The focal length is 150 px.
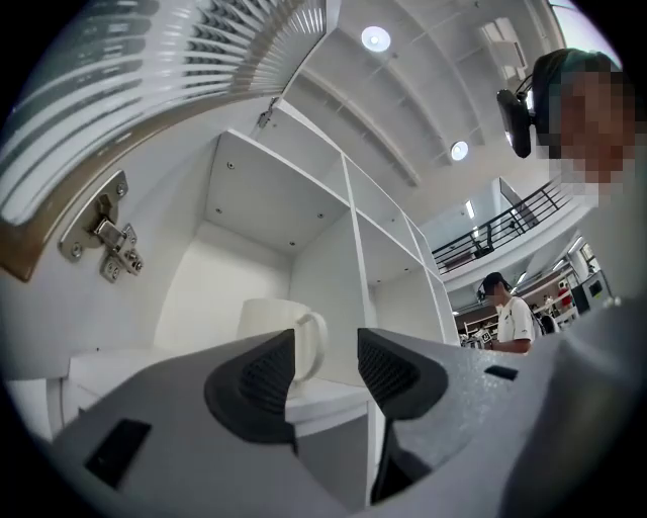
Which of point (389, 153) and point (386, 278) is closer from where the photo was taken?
point (386, 278)

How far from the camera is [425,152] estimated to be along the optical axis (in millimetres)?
3078

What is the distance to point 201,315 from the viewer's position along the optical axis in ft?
0.804

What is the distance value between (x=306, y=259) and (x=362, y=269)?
0.185m

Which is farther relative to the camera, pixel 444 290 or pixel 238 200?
pixel 444 290

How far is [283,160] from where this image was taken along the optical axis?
0.226m

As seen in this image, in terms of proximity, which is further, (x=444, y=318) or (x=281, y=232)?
(x=444, y=318)

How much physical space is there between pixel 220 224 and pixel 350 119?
4.240 metres

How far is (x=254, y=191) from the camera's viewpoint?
0.267 metres

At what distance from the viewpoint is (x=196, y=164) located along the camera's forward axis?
15.3 centimetres

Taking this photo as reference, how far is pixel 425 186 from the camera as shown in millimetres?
3586

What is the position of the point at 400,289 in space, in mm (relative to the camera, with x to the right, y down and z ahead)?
(294, 125, 549)

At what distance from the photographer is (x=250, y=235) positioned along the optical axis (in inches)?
14.70

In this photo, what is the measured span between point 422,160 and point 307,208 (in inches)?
185.85

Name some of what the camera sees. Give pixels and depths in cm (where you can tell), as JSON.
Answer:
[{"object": "cup", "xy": [272, 315], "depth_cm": 14.0}, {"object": "person", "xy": [513, 319]}]

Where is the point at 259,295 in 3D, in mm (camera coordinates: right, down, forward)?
(-158, 93, 346)

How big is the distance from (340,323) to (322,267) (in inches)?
4.88

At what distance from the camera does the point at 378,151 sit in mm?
3524
